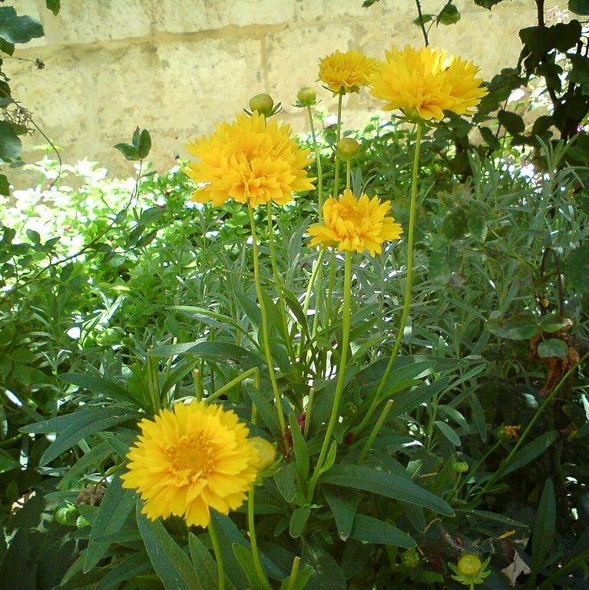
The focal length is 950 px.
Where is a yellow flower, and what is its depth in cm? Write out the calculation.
Location: (192, 462)
Edge pixels: (123, 482), (255, 445)
Size in pixels = sqrt((255 - 123)^2 + (482 - 445)^2) = 137 px
Physical size ≈ 5.5 cm
Distance = focal length * physical size / size in pixels = 950 * 5.5 / 137 = 38.1 cm
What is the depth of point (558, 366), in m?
0.646
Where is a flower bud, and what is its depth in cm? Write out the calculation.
Location: (263, 452)
Edge pixels: (259, 436), (267, 468)
Size in pixels = sqrt((267 - 259)^2 + (468 - 436)^2) = 33 px
Physical size ≈ 1.4 cm
Distance = focal length * physical size / size in pixels = 950 * 1.4 / 33 = 40.3 cm
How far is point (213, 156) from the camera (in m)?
0.451
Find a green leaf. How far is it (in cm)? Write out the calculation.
Location: (385, 486)
Edge pixels: (329, 471), (453, 511)
Size in pixels = sqrt((453 - 329)^2 + (511 - 471)^2) = 130 px
Physical size ≈ 6.8 cm
Distance = focal length * physical size / size in pixels = 950 * 6.8 / 130 = 49.7 cm
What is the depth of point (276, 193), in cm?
44.7
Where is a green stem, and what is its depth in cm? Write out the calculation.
Location: (407, 280)
Edge pixels: (359, 432), (421, 123)
Size in pixels = sqrt((421 - 359)^2 + (432 - 123)^2) = 315 px
Physical size ≈ 15.6 cm
Distance = focal length * physical size / size in pixels = 950 * 15.6 / 315 = 47.0 cm
